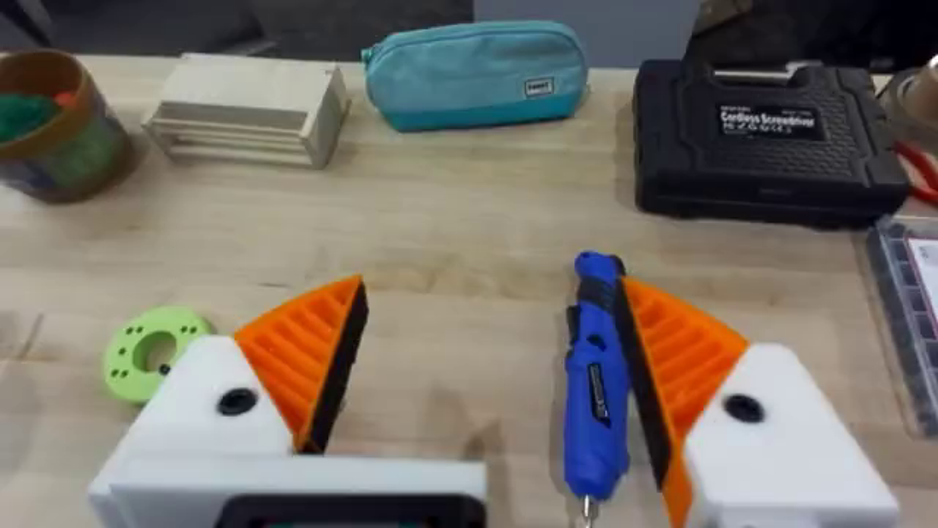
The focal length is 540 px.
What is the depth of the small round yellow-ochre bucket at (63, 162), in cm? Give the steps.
Physical size ≈ 15.2 cm
Opposite edges: (65, 53), (65, 201)
Size in pixels = 201 - 53 = 148 px
Distance from the camera = focal length × physical size / size in pixels = 540 × 15.2 / 148 = 55.5 cm
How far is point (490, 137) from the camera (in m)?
0.594
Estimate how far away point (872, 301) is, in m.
0.475
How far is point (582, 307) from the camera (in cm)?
44.9
